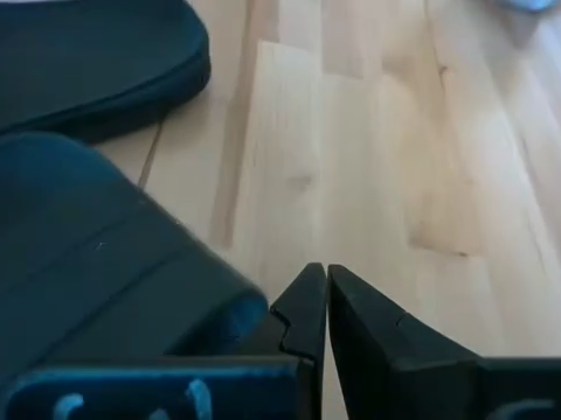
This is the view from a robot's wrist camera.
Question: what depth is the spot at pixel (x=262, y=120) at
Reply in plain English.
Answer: I'd estimate 21.7 centimetres.

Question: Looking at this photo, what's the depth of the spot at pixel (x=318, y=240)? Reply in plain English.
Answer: Close to 18.2 centimetres.

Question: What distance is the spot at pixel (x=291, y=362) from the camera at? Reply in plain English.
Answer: Around 3.5 centimetres.

